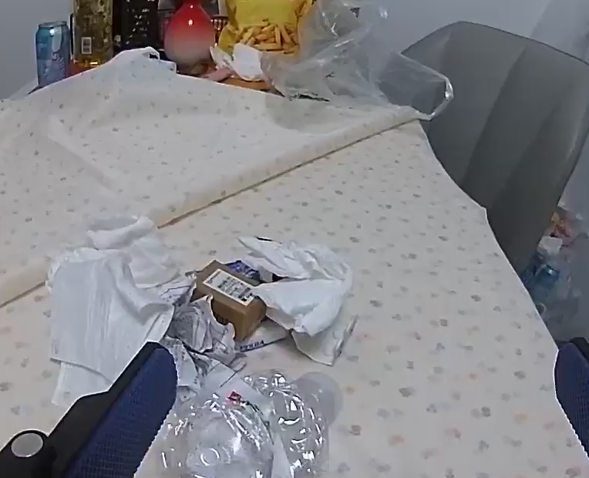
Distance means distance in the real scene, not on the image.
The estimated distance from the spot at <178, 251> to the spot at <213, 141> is 0.22 metres.
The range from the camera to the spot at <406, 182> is 0.54 metres.
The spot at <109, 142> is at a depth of 0.55 metres.
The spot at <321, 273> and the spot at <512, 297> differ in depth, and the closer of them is the spot at <321, 273>.
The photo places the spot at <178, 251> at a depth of 0.40 metres.
